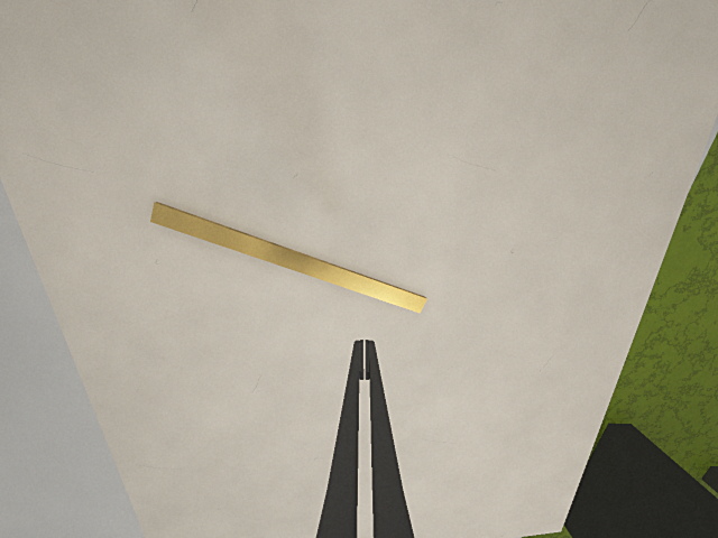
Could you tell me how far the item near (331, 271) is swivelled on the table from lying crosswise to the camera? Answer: Around 23 deg
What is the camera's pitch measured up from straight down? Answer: Around 21 deg
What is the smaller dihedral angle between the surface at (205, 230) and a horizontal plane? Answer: Around 0 deg
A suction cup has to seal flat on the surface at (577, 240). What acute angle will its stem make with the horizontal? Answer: Around 90 deg
